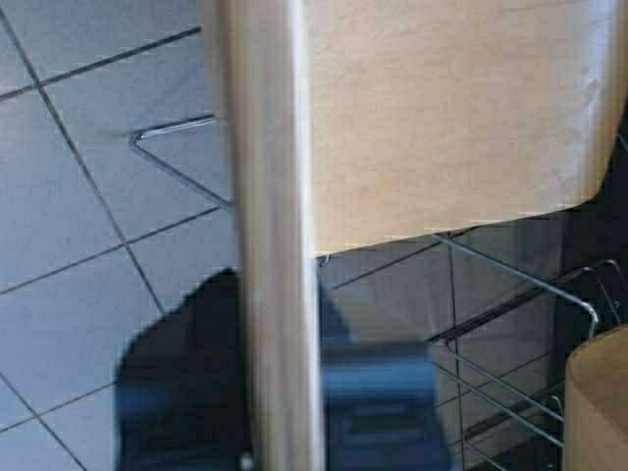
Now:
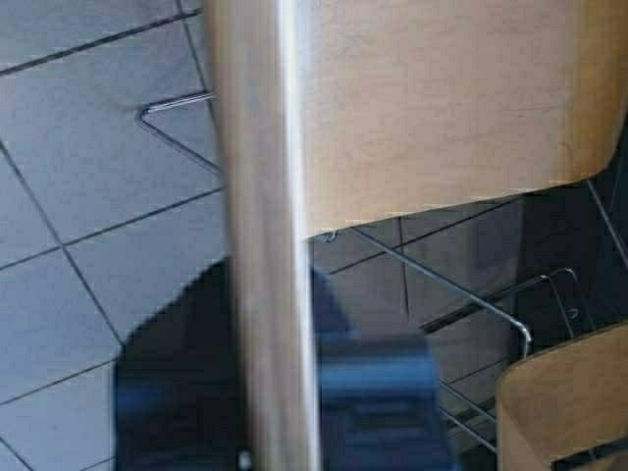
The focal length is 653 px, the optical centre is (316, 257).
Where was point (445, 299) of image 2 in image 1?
[493, 291]
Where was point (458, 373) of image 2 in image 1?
[506, 368]
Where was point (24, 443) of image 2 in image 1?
[82, 445]
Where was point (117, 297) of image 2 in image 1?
[173, 294]
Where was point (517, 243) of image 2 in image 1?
[563, 232]
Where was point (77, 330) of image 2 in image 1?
[134, 328]
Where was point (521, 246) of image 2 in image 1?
[567, 235]
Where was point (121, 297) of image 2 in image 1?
[177, 294]
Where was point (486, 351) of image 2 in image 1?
[533, 345]
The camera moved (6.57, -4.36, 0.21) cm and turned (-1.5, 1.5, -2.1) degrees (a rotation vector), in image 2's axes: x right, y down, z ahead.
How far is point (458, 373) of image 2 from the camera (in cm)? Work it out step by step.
Same point in image 1: (506, 368)
Lens distortion: small
Corrected for the turn = (506, 368) rotated by (1.5, -1.5, 2.1) degrees = (483, 356)
Shift in x = 483 - 458 = 25 px
Pixels from centre = 483 - 316 = 167 px
Depth = (focal length · move right - pixels from centre · move ahead) / shift = (653 · 6.57 - 167 · 0.21) / 25 = (4290.21 - 35.07) / 25 = 4255.14 / 25 = 170.2 cm
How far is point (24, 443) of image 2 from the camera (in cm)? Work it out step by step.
Same point in image 1: (82, 445)
Lens distortion: small
Corrected for the turn = (82, 445) rotated by (1.5, -1.5, 2.1) degrees = (58, 419)
Shift in x = 58 - 24 = 34 px
Pixels from centre = 58 - 316 = -258 px
Depth = (focal length · move right - pixels from centre · move ahead) / shift = (653 · 6.57 - (-258) · 0.21) / 34 = (4290.21 - (-54.18)) / 34 = 4344.39 / 34 = 127.8 cm
